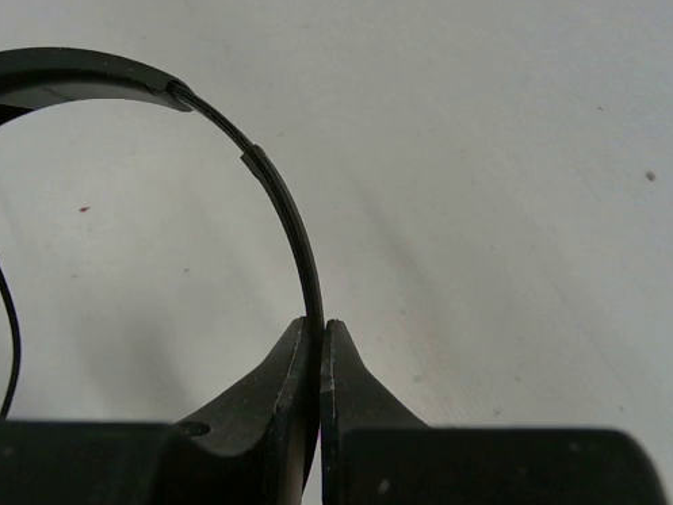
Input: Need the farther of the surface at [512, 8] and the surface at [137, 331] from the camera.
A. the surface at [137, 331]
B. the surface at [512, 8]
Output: B
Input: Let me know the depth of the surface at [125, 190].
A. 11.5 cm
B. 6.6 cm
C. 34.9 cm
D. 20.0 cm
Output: C
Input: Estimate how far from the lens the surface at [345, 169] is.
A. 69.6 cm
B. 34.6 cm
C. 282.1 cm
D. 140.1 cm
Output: B
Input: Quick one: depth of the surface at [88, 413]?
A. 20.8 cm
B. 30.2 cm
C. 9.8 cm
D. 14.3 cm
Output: B
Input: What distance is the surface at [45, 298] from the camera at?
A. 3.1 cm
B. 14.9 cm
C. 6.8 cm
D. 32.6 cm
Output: D
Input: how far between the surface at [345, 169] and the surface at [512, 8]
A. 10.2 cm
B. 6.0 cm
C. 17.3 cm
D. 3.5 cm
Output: C
